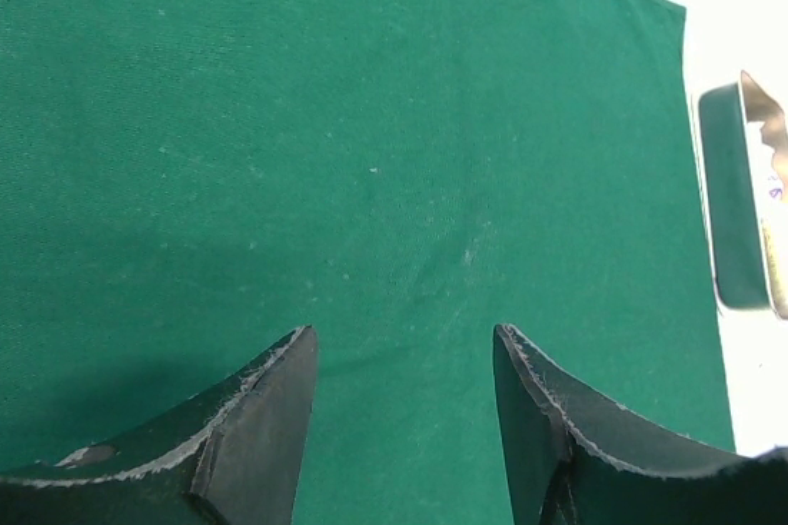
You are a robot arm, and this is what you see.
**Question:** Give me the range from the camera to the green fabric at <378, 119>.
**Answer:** 24.2 cm

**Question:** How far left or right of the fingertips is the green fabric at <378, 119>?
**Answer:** Left 1.6 cm

